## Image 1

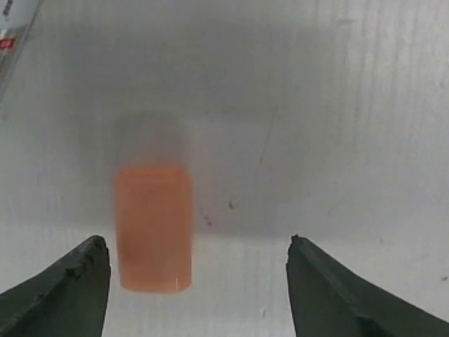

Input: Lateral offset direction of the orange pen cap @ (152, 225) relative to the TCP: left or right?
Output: Left, as far as I can tell.
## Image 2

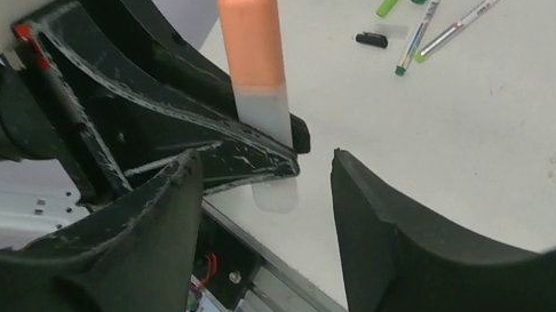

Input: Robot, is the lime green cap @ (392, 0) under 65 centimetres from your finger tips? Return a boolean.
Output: true
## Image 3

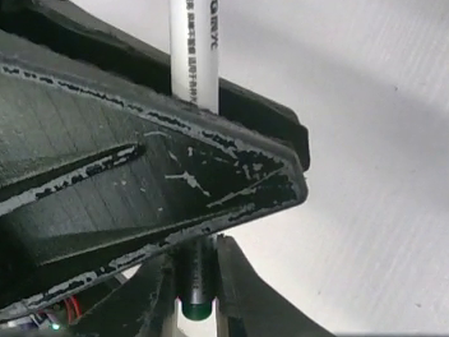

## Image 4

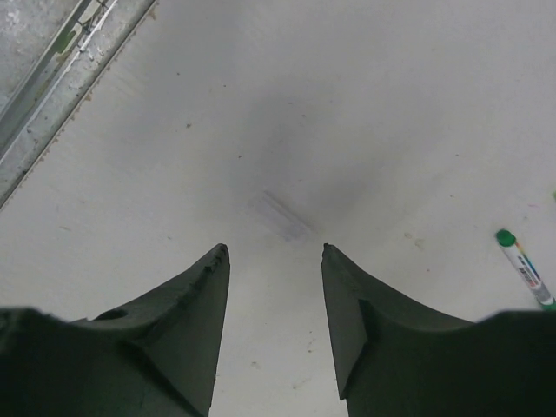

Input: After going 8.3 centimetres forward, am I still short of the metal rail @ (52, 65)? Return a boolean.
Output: false
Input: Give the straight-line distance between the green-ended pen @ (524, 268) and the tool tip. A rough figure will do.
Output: Roughly 21 centimetres.
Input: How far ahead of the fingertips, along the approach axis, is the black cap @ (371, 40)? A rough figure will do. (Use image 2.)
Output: The black cap @ (371, 40) is 31 centimetres ahead.
